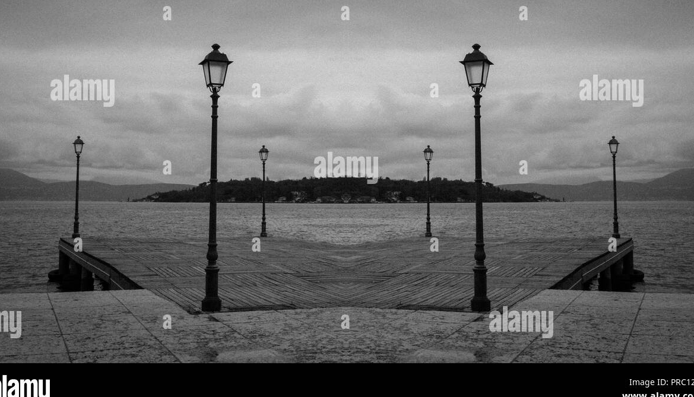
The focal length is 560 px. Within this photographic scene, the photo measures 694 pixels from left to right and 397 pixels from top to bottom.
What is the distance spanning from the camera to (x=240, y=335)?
807 cm

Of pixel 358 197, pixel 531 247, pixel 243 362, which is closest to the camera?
pixel 243 362

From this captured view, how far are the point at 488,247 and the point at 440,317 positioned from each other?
1504cm

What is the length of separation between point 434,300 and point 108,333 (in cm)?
601

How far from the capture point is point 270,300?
36.4 ft

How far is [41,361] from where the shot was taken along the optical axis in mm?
6566

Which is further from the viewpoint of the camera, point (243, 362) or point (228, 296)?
point (228, 296)

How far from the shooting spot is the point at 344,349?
24.0ft

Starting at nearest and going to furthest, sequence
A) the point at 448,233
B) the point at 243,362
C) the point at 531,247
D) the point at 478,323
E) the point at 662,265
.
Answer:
the point at 243,362, the point at 478,323, the point at 531,247, the point at 662,265, the point at 448,233

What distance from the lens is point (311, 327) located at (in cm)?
867

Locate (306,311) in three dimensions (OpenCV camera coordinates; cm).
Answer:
(-71, 199, 991)

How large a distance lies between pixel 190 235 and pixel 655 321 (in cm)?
5509

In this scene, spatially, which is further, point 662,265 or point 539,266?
point 662,265

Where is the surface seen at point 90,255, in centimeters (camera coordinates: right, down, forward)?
(-860, 191, 1892)

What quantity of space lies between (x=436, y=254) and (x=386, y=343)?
13000 mm

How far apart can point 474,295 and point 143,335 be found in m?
6.34

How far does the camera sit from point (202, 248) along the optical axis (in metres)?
22.9

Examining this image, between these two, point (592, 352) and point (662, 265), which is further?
point (662, 265)

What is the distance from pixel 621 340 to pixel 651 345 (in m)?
0.39

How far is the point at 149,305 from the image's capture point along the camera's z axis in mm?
10308

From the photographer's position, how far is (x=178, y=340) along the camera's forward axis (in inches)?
300

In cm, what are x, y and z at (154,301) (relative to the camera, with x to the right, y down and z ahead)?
(-368, 196, 1077)

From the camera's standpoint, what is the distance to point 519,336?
25.9 feet
